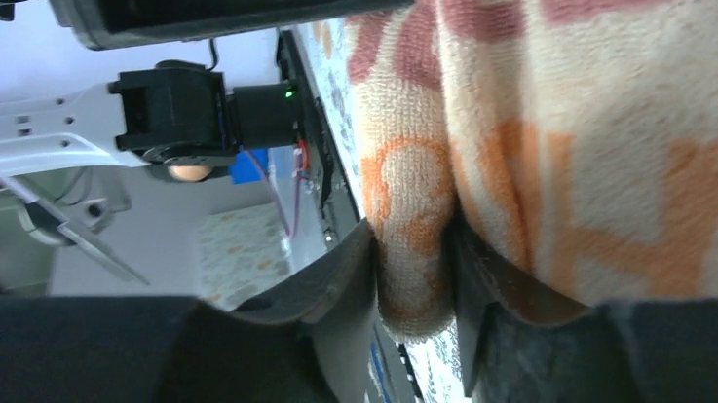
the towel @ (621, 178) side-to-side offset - Right by 5 cm.
